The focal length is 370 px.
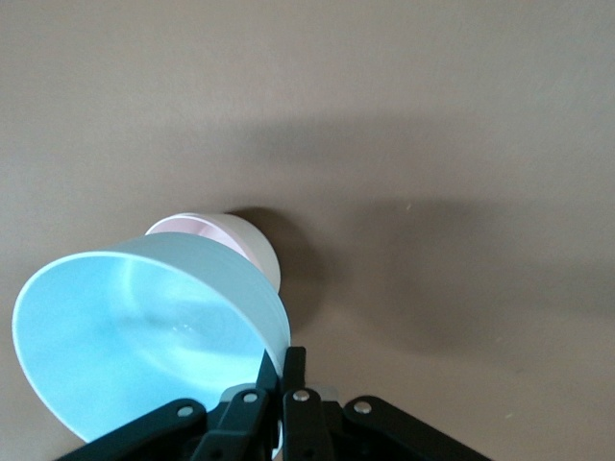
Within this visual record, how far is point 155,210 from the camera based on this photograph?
353 millimetres

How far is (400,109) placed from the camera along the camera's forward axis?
0.247 metres

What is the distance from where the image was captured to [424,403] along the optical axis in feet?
1.001

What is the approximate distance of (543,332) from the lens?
253 millimetres

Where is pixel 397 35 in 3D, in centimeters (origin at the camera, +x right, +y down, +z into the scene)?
(5.6, -12.6, 23.5)

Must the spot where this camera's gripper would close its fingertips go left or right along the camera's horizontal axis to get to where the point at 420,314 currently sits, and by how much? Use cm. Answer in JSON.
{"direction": "right", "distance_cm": 9.5}

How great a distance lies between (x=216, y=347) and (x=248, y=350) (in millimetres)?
17

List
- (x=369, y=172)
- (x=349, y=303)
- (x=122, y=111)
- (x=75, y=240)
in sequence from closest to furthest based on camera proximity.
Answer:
(x=369, y=172)
(x=349, y=303)
(x=122, y=111)
(x=75, y=240)

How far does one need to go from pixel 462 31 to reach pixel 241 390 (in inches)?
9.04

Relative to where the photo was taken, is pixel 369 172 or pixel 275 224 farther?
pixel 275 224

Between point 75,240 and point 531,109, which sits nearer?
point 531,109

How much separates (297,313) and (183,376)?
0.492 ft

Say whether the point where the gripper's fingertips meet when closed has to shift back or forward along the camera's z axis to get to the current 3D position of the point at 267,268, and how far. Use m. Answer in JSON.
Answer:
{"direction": "forward", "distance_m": 0.120}

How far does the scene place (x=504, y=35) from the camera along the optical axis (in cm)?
21.4

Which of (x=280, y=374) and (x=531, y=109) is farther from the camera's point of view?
(x=531, y=109)

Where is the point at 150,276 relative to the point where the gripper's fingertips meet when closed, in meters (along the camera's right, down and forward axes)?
(-0.064, -0.039, 0.009)

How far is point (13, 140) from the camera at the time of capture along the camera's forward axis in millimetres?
399

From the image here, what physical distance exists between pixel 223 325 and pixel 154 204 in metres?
0.213

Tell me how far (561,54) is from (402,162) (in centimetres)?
10.6

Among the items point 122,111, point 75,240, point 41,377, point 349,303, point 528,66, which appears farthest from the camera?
point 75,240

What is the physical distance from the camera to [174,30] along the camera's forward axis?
0.293 m

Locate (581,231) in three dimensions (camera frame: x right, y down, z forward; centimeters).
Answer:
(16.7, 0.0, 22.7)

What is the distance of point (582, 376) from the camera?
251 millimetres

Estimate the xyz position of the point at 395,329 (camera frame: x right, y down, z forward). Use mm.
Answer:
(68, 78, 296)

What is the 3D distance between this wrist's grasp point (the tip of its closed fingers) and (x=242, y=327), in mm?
29

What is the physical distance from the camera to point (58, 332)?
15.0 cm

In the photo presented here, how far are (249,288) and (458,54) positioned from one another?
19.3cm
